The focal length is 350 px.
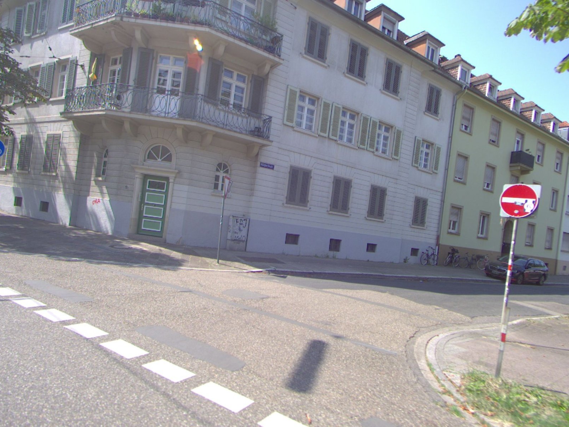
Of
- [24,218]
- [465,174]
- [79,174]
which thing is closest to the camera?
[79,174]

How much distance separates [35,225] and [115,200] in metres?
3.44

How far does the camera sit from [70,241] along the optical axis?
11727 mm

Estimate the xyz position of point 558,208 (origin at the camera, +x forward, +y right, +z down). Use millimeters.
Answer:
(30645, 24214, -400)

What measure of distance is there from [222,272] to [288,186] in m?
6.28

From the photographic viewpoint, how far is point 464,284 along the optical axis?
1521cm

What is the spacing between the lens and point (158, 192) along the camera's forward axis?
14.0m

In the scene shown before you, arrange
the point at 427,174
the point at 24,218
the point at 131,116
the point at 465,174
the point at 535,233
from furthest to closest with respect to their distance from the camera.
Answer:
the point at 535,233
the point at 465,174
the point at 427,174
the point at 24,218
the point at 131,116

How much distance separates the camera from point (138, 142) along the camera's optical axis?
1382 centimetres

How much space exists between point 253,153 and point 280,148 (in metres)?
1.50

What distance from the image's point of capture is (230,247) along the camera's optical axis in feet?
47.2

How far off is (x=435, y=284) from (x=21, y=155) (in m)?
20.2

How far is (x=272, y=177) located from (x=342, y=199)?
13.4ft

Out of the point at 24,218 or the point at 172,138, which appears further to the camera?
the point at 24,218

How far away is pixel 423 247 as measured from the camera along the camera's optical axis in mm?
21322

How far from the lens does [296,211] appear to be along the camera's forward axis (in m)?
16.1

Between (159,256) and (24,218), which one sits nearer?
(159,256)

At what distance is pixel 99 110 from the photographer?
14.9m

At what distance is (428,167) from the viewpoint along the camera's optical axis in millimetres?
21523

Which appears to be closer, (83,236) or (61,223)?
(83,236)

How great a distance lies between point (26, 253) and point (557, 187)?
37318 millimetres

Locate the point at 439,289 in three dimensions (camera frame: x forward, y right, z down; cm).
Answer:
(1184, 529, 250)

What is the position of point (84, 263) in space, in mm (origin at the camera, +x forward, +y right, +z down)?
(8970, -5090, 1236)
